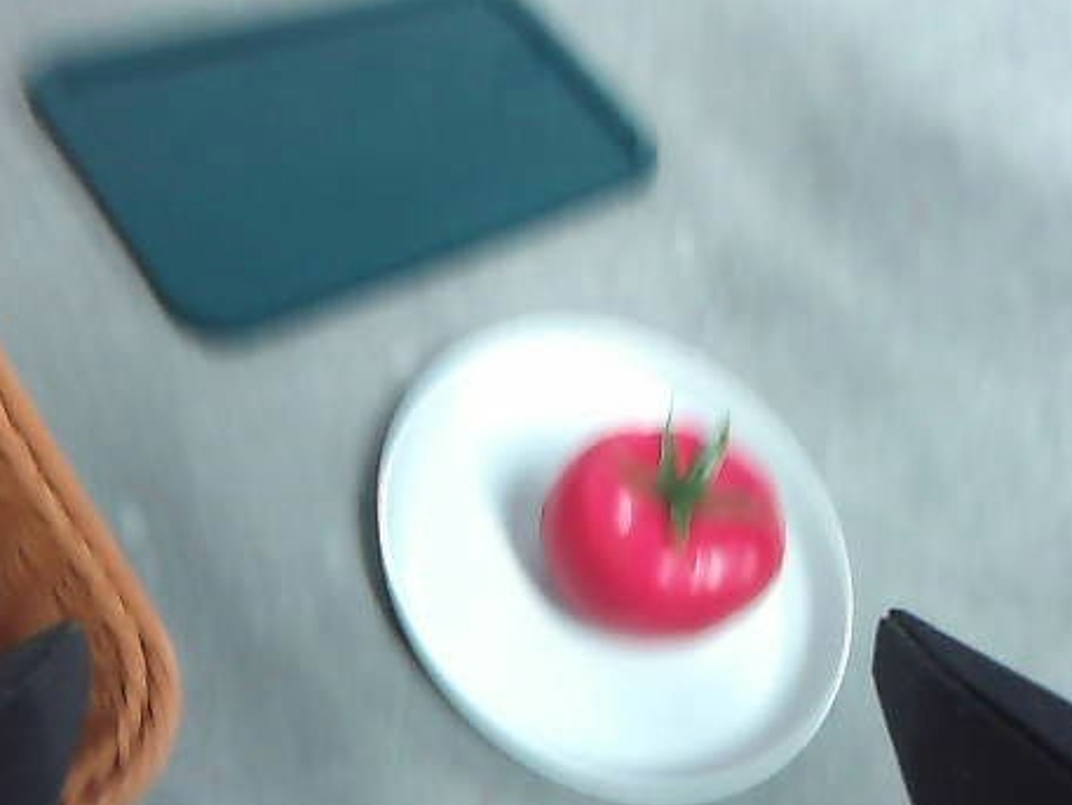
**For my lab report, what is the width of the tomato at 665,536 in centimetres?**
8.7 cm.

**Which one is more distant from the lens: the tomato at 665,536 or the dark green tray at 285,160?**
The dark green tray.

